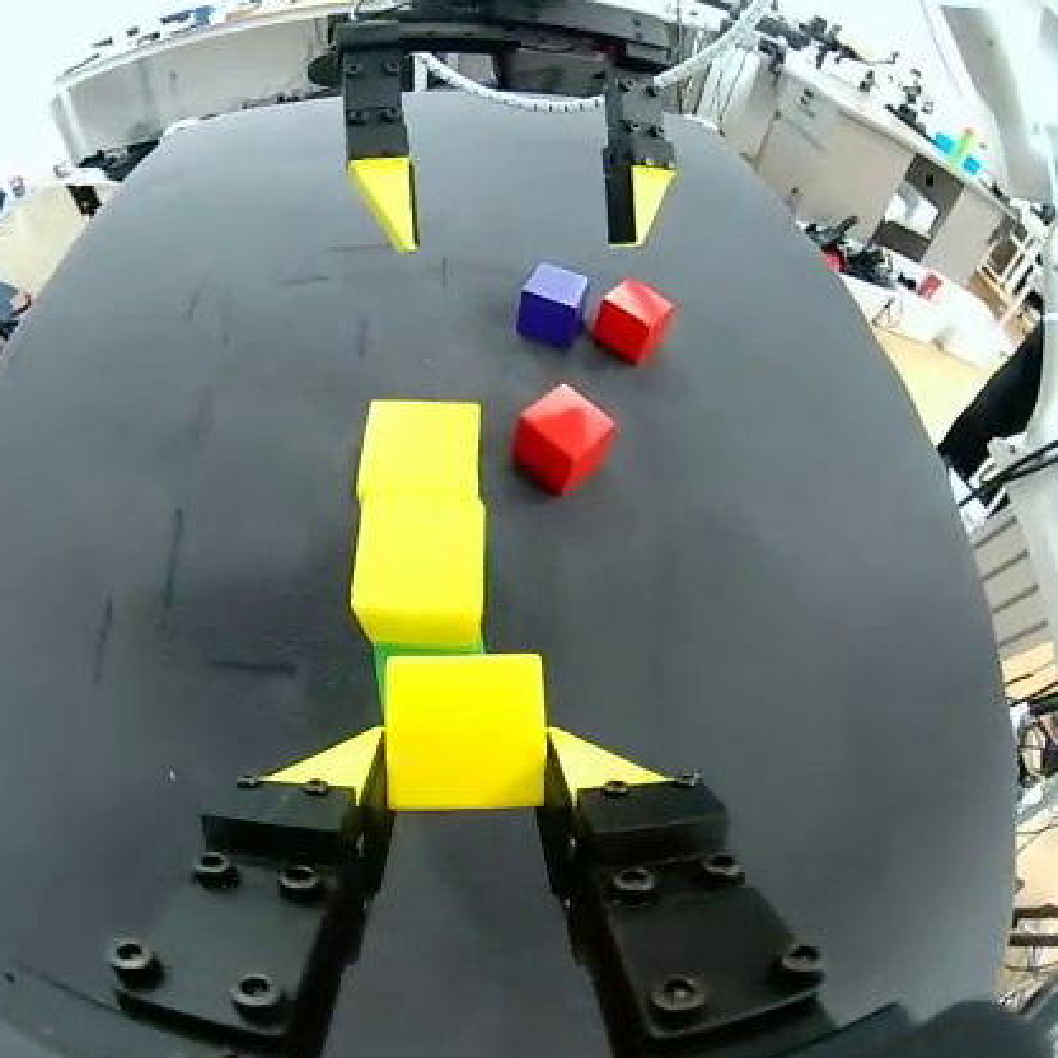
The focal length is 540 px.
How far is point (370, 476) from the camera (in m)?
0.136
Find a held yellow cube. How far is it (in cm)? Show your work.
Pixel: (464, 733)
Edge pixels: (385, 732), (548, 732)
Apparent span = 548 - 385 = 163 px
Actual span: about 3.2 cm
Distance = focal length * actual span / apparent span = 540 * 3.2 / 163 = 10.6 cm
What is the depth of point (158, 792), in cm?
17.3
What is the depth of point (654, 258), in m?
0.325
